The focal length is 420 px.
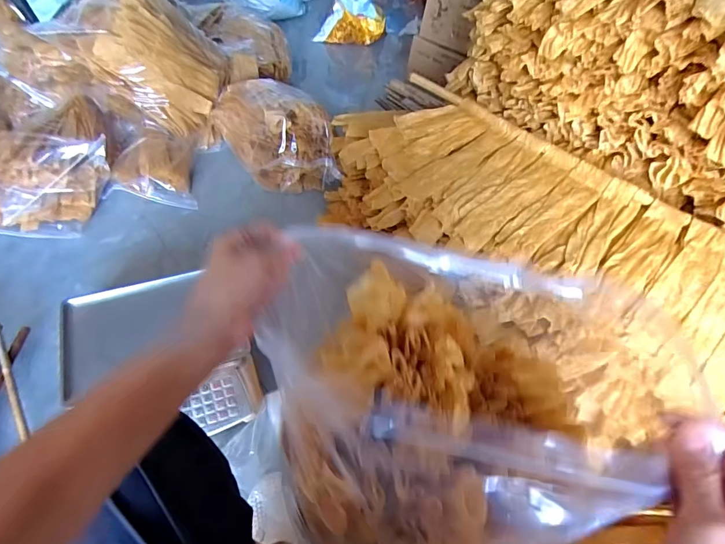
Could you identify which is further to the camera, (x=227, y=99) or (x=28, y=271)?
(x=227, y=99)

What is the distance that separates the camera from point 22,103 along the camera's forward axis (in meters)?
1.10

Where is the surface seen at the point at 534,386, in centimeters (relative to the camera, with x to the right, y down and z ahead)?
(32.2, 21.7, 82.1)

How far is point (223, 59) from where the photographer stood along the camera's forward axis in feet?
4.15

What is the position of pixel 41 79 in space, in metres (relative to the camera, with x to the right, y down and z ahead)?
(-0.908, -0.543, 1.114)

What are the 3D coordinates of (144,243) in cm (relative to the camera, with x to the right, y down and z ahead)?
(-57.0, -7.3, 105.2)

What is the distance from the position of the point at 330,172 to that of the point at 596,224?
2.260ft

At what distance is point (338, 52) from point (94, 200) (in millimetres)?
1284

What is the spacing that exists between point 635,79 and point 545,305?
0.51 m

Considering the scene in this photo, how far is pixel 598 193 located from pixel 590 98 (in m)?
0.23

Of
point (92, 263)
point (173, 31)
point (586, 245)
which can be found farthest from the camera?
point (173, 31)

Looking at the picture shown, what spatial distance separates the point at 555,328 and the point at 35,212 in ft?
3.90

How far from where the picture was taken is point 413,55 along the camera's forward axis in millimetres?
1607

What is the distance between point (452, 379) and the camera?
39.5 cm

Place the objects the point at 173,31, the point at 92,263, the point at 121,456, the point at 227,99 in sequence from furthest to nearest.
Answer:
the point at 227,99 → the point at 173,31 → the point at 92,263 → the point at 121,456

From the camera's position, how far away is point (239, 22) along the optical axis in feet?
4.97

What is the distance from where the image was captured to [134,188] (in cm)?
106.5

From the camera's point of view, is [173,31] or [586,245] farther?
[173,31]

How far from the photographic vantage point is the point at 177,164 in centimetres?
112.3

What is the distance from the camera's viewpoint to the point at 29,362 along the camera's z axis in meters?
0.81

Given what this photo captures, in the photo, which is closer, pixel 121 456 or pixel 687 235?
pixel 121 456

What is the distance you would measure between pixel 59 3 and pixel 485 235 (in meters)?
1.29

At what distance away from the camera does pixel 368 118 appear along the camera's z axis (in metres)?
1.10
